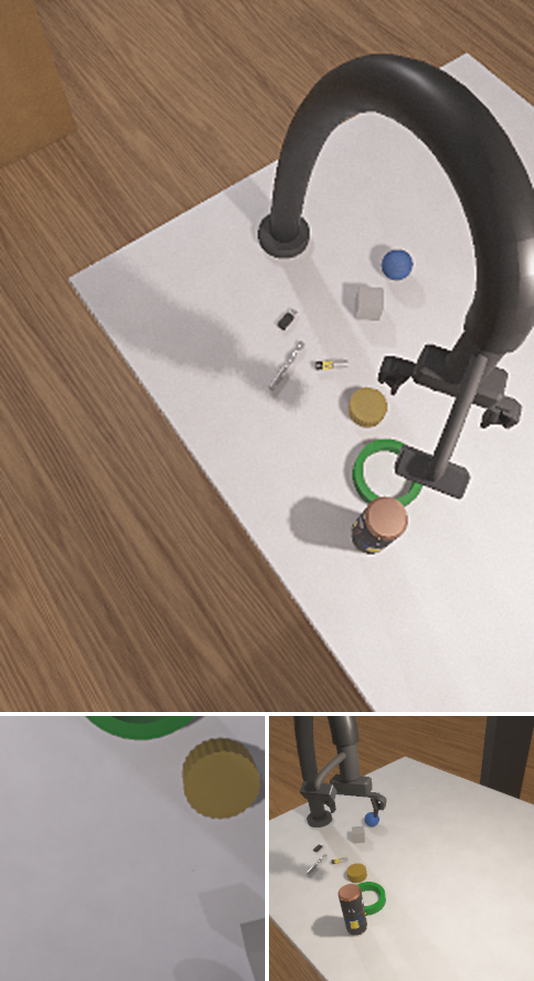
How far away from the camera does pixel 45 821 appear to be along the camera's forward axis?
45.0 centimetres

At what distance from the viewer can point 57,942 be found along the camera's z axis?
525 mm

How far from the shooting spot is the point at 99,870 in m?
0.48

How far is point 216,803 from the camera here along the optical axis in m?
0.41

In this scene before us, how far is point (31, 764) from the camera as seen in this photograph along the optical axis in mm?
422
